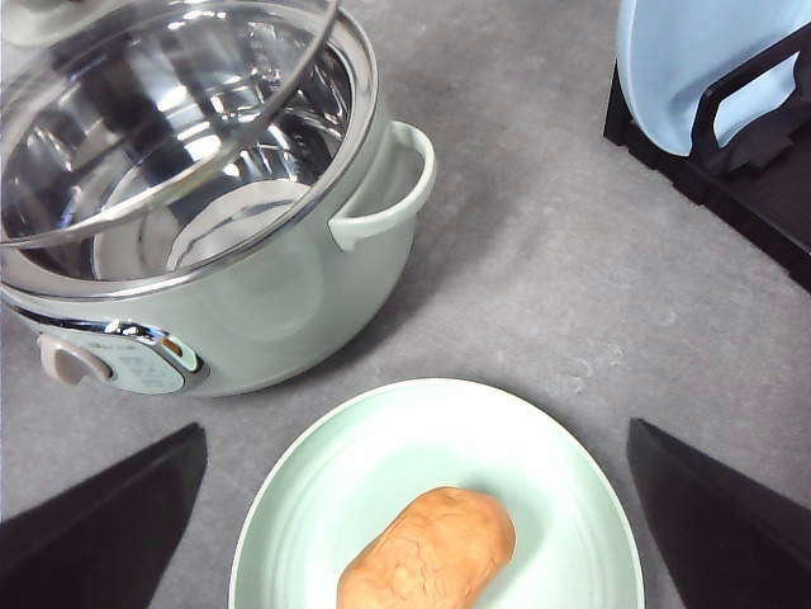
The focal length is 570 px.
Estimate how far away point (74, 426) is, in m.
0.376
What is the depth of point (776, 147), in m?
0.392
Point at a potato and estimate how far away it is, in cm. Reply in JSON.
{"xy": [430, 552], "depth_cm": 25.5}
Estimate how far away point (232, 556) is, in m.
0.323
